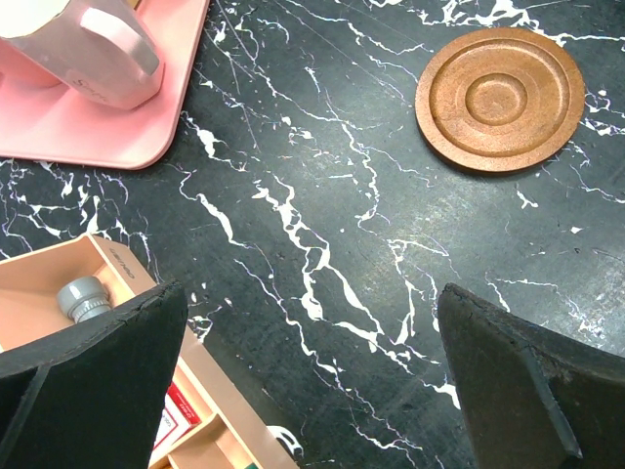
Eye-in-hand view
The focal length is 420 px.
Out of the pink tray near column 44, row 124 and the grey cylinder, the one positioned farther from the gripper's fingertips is the pink tray.
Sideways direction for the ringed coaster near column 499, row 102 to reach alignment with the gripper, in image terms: left.
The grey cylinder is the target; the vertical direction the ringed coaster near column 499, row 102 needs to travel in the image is down.
